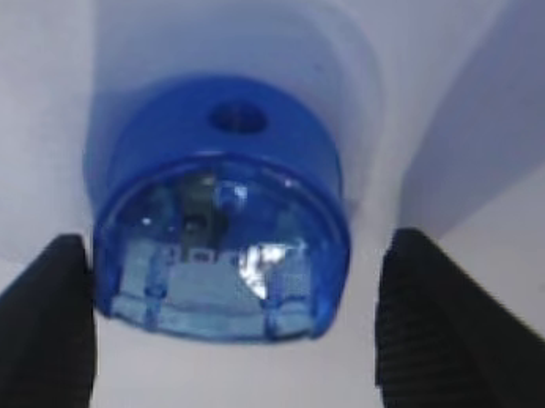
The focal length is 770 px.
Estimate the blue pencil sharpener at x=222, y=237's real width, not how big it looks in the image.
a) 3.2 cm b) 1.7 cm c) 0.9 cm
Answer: a
